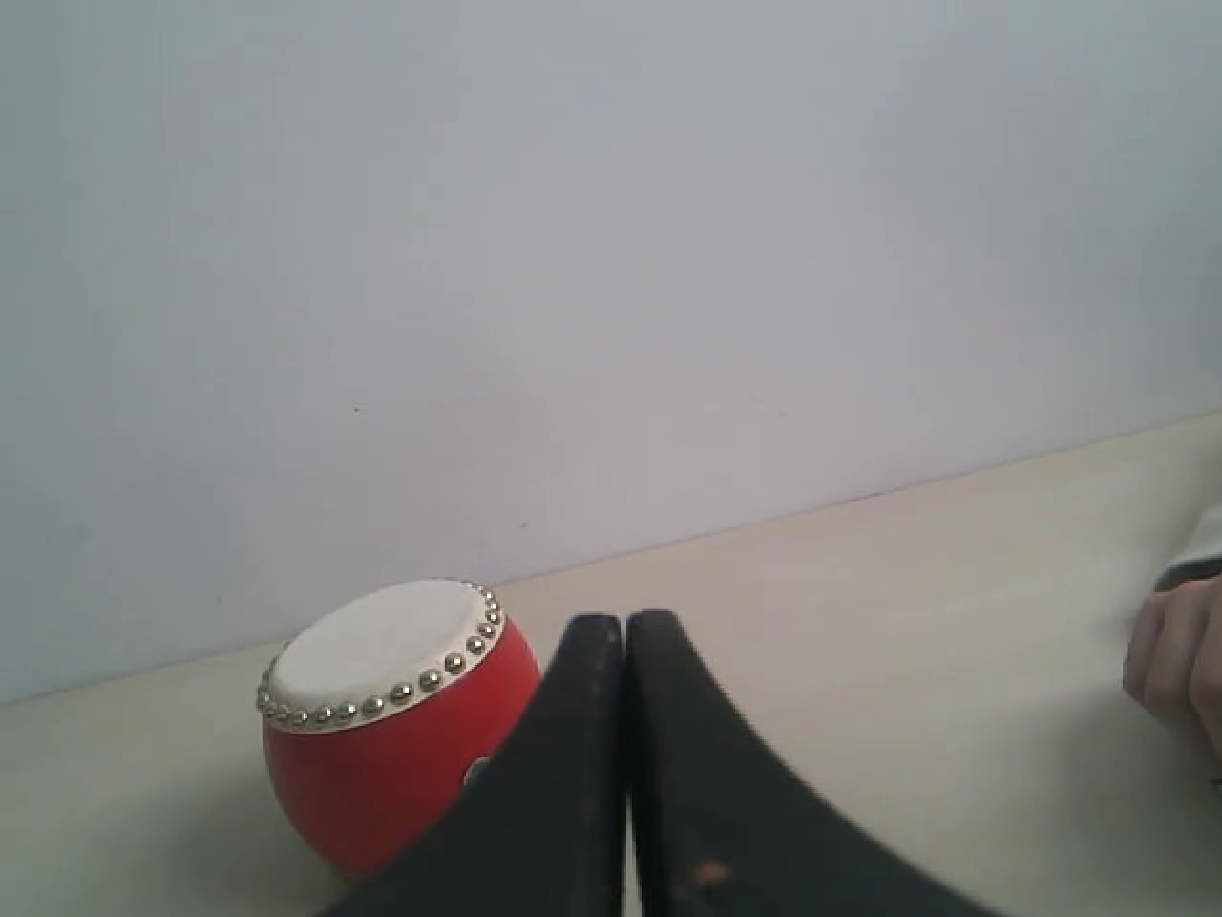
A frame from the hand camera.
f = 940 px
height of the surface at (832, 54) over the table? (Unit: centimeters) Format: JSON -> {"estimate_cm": 31.0}
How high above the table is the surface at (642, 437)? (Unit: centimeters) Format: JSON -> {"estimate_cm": 9.0}
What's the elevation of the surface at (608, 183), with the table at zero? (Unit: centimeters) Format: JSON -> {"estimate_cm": 27.0}
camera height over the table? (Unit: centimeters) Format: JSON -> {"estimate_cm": 30.6}
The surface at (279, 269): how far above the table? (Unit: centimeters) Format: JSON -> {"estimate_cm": 27.2}
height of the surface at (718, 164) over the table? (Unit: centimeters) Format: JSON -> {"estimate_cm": 26.4}
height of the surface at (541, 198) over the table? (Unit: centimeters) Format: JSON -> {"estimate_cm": 27.3}
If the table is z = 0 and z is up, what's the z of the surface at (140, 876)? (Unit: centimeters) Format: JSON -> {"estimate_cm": 0.0}
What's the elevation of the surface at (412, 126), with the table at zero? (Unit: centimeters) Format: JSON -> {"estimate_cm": 33.7}
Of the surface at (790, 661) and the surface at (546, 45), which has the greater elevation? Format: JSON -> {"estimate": "surface at (546, 45)"}
